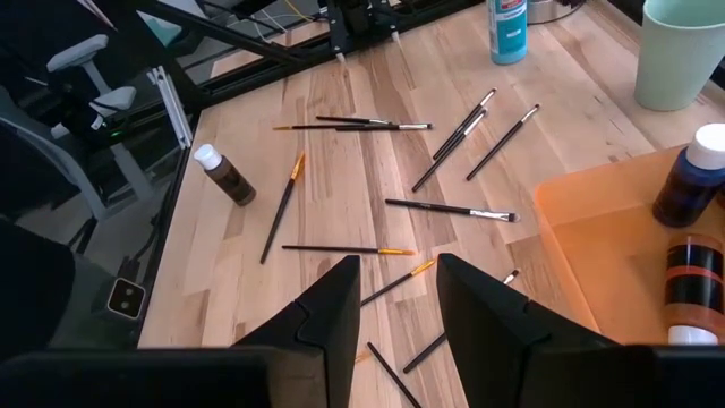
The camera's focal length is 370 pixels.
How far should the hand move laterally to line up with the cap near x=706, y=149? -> Right by 233mm
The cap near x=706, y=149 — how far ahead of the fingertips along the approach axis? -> 168mm
